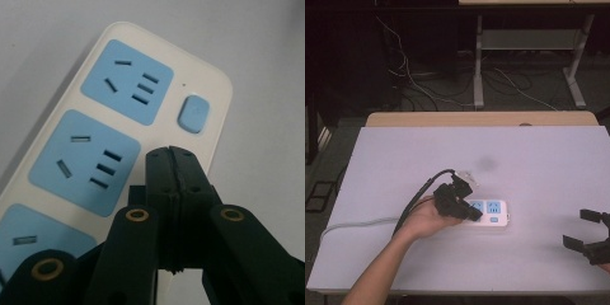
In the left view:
- How wide must the gripper open to fit around the blue switch at (193, 113)?
- 13mm
- Compute the depth of the blue switch at (193, 113) in camera coordinates.
A. 72mm B. 23mm C. 127mm D. 41mm
- C
